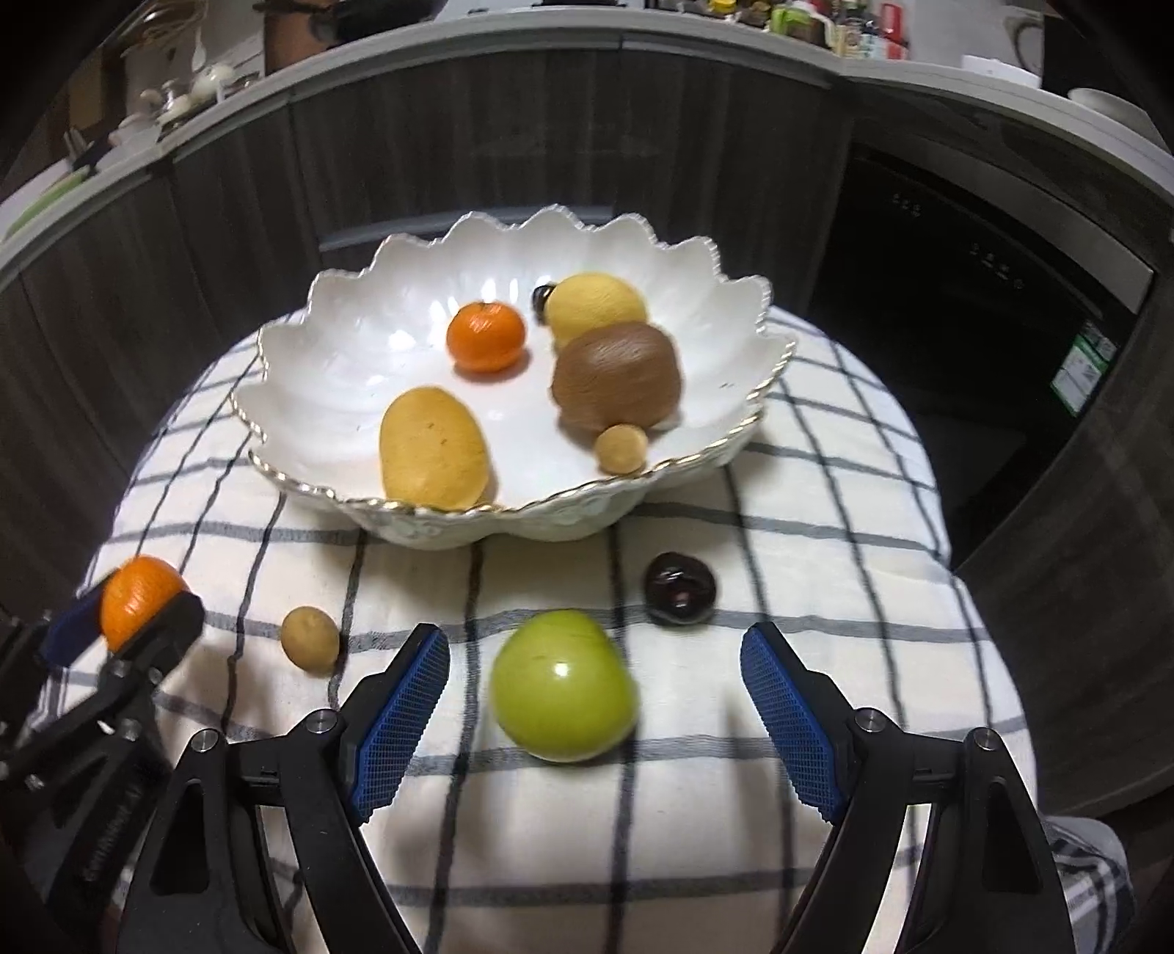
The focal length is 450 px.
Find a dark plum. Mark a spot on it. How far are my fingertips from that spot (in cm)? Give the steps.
Where the fingertips would meet: at (598, 631), depth ~ 12.9 cm
Dark plum: at (679, 584), depth ~ 16.4 cm
Ahead = object depth - fingertip depth = 16.4 - 12.9 = 3.5 cm
Right of the fingertips ~ 3.0 cm
Down from the fingertips ~ -0.8 cm
Total distance = sqrt(ahead**2 + right**2 + down**2) = sqrt(3.5**2 + 3.0**2 + (-0.8)**2) = 4.7 cm
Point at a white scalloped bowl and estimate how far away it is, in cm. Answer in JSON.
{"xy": [368, 339], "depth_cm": 26.2}
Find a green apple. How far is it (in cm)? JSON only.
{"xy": [564, 700], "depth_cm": 11.9}
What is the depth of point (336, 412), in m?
0.227
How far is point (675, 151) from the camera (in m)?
0.582
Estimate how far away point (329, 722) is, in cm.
7.0
